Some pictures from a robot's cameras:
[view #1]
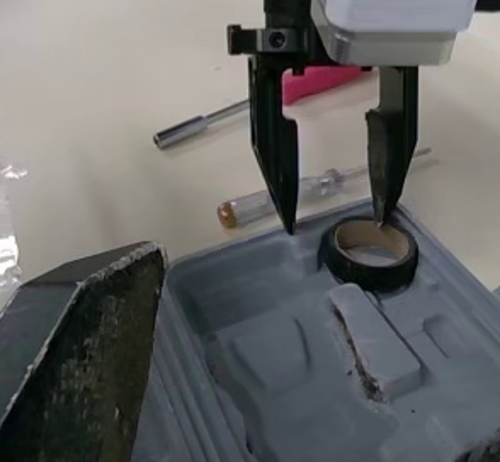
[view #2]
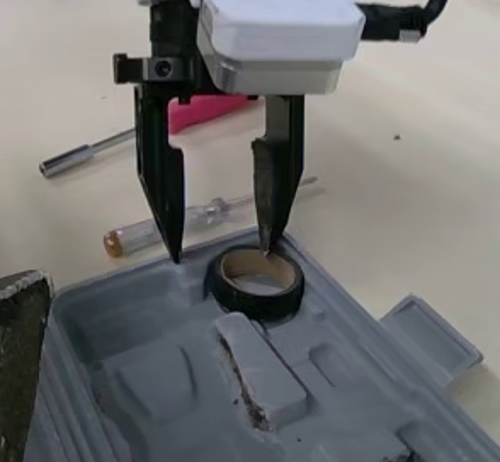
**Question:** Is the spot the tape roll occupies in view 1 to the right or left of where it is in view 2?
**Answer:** Right

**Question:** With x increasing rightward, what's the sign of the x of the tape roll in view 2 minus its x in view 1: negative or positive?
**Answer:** Negative

